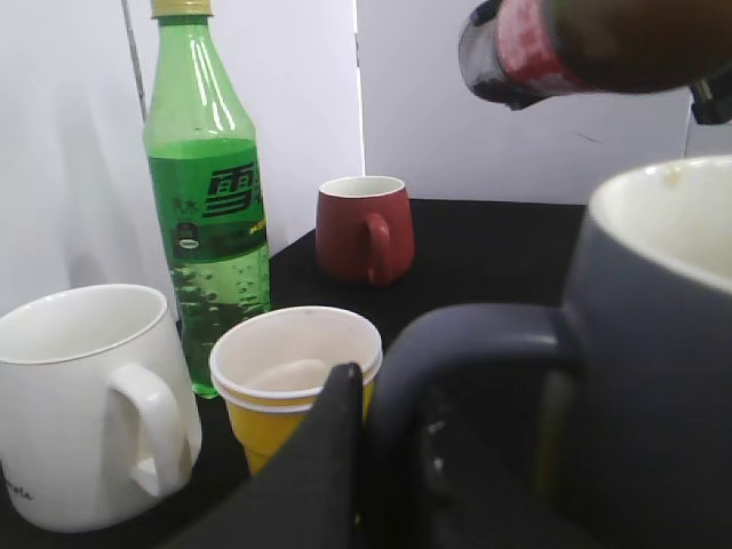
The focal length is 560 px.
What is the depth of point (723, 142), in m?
0.615
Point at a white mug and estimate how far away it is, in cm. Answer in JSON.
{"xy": [100, 428], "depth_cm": 25.3}
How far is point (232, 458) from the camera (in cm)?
29.9
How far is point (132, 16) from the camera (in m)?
0.391
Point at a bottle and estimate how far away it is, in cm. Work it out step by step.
Pixel: (199, 128)
Opposite edges: (157, 203), (259, 184)
Size in pixels = √((259 − 157)² + (203 − 184)²) = 104 px
True size ≈ 5.7 cm
Distance = focal length × true size / size in pixels = 560 × 5.7 / 104 = 30.7 cm
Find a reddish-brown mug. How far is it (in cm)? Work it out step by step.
Pixel: (364, 233)
Opposite edges: (316, 231), (412, 231)
Size in pixels = 412 − 316 = 96 px
True size ≈ 8.6 cm
Distance = focal length × true size / size in pixels = 560 × 8.6 / 96 = 50.2 cm
